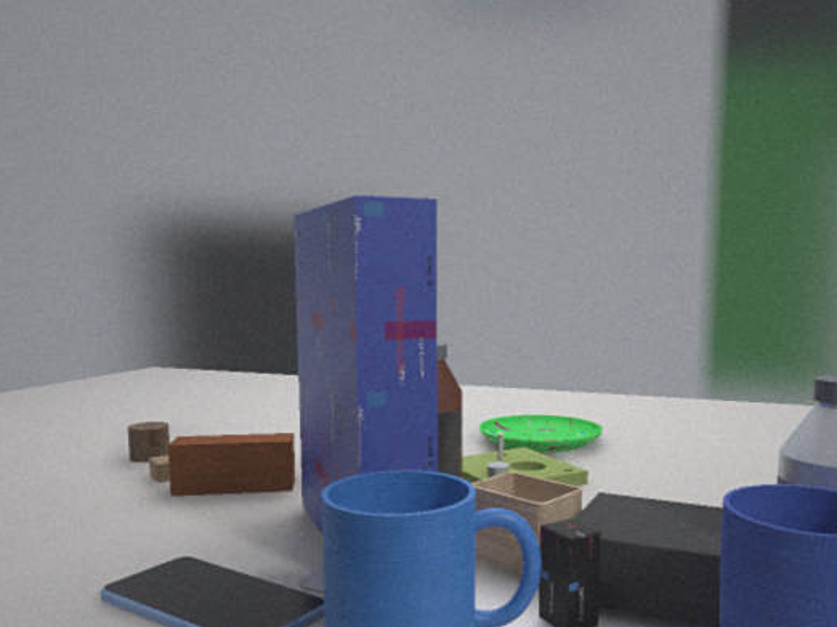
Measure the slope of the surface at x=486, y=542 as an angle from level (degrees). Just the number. 90
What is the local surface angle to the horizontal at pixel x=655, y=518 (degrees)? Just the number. 0
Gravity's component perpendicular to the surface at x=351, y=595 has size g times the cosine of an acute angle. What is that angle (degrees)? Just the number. 90
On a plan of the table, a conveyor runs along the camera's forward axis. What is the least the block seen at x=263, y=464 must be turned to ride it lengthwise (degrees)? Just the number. 85
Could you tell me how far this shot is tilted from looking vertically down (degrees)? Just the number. 86
